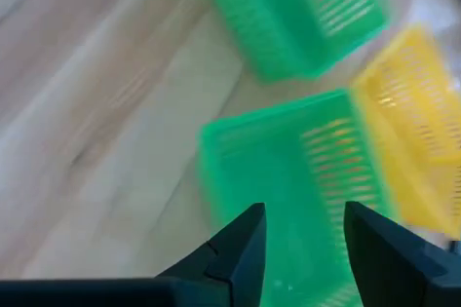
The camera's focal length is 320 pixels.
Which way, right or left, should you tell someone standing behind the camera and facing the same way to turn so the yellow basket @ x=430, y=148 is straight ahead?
Right
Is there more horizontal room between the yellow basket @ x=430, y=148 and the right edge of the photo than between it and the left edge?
No
